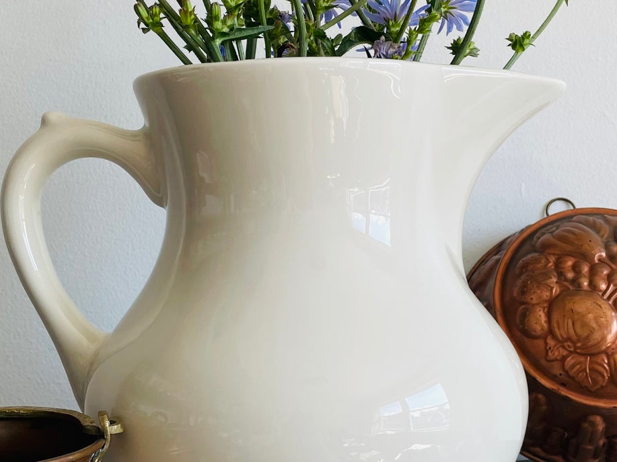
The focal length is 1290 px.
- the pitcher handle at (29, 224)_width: 0.07 meters
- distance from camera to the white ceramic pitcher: 0.55 meters
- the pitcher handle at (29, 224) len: 0.13 meters
